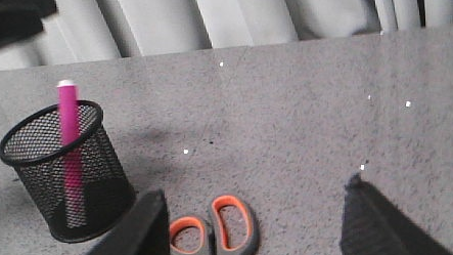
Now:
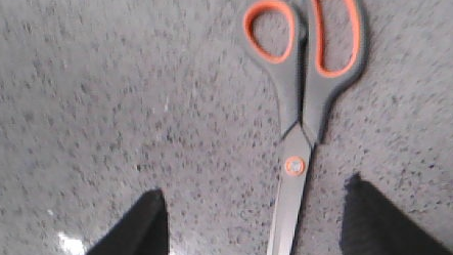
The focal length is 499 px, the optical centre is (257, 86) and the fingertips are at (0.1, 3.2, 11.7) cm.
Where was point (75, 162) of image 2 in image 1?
out of view
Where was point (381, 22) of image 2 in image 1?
[264, 213]
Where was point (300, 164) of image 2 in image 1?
out of view
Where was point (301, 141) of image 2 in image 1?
out of view
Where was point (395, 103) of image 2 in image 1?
out of view
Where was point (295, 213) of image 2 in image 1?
out of view
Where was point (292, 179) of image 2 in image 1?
out of view
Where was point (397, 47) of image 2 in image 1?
[278, 225]
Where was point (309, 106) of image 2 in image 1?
out of view
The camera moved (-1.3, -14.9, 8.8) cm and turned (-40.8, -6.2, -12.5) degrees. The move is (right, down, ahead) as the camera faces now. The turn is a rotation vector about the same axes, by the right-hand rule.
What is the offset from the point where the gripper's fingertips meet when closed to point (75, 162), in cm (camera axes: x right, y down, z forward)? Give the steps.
Match in image 1: out of view, so can't triangulate
Depth by eye ≈ 29.9 cm
Right of the camera = (x - centre x) × depth / focal length = (75 - 257) × 29.9 / 499 = -10.9 cm
Down from the camera = (y - centre y) × depth / focal length = (162 - 86) × 29.9 / 499 = 4.6 cm
From the fingertips = (right, down, depth) - fingertips = (-10.9, 4.6, 29.9) - (0.1, 3.2, 11.7) = (-11.0, 1.4, 18.2) cm
Would closing now pinch that exact spot? no
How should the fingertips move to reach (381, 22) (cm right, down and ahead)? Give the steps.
Match in image 1: (264, 213)
Lens distortion: small
With the camera's turn undone = (264, 213) rotated by (40.8, 6.2, 12.5) degrees = (336, -155)
Parallax in y = -155 - 22 = -177 px
Pixels from centre = -155 - 86 = -241 px
Depth = (focal length × move down - pixels from centre × move ahead) / parallax = (499 × (-14.9) - (-241) × 8.8) / (-177) = (-7435.1 - (-2120.8)) / (-177) = -5314.3 / (-177) = 30.0 cm
Right of the camera = (x - centre x) × depth / focal length = (381 - 257) × 30.0 / 499 = 7.5 cm
Down from the camera = (y - centre y) × depth / focal length = (22 - 86) × 30.0 / 499 = -3.8 cm
From the fingertips = (right, down, depth) - fingertips = (7.5, -3.8, 30.0) - (0.1, 3.2, 11.7) = (7.4, -7.0, 18.3) cm
Would closing now pinch that exact spot? no
